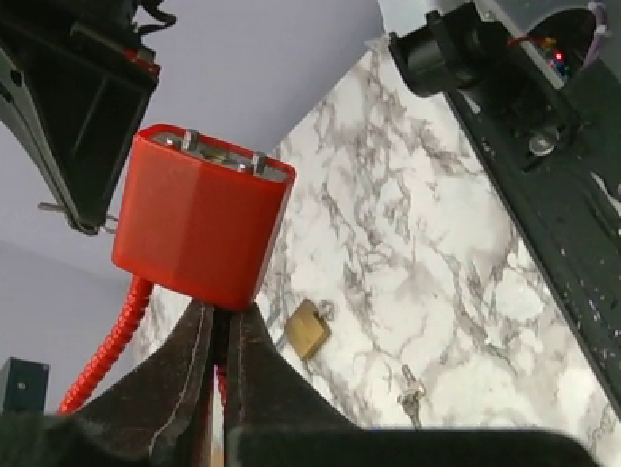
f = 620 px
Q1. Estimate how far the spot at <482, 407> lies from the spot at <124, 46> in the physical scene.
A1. about 44.8 centimetres

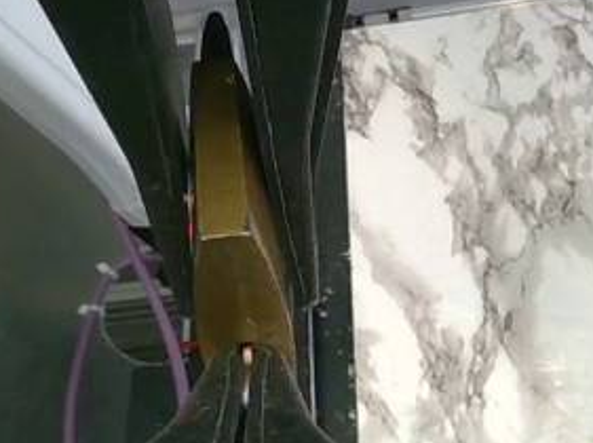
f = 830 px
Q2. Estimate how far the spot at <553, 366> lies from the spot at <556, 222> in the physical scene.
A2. about 10.6 centimetres

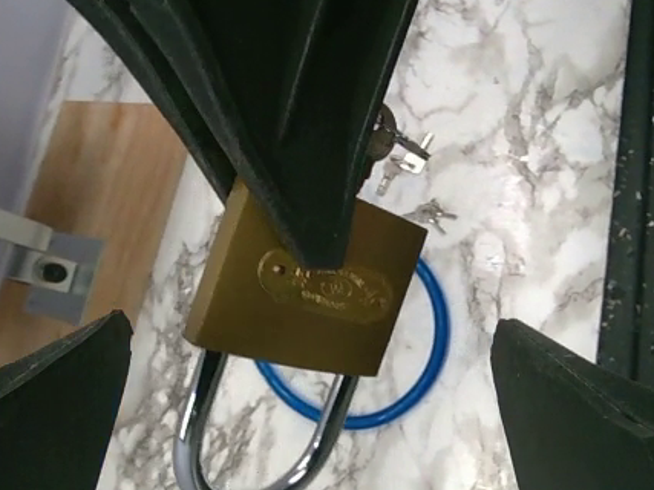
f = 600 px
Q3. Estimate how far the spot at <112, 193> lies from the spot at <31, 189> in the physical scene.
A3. about 15.0 centimetres

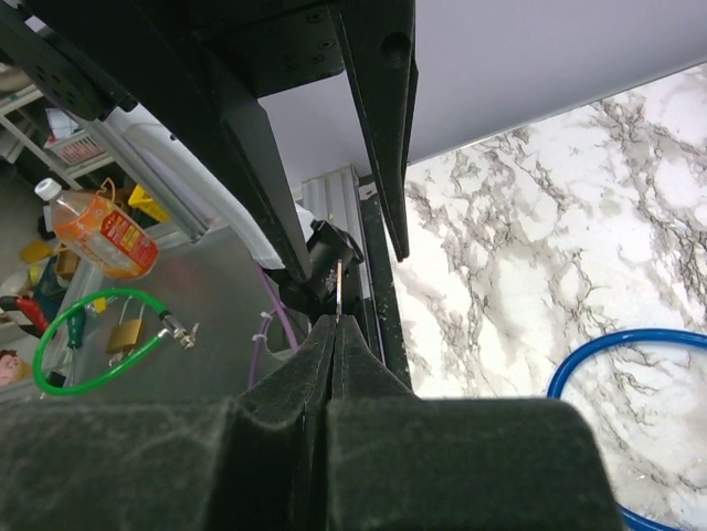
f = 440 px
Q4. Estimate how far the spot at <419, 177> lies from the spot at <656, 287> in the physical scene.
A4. about 34.6 centimetres

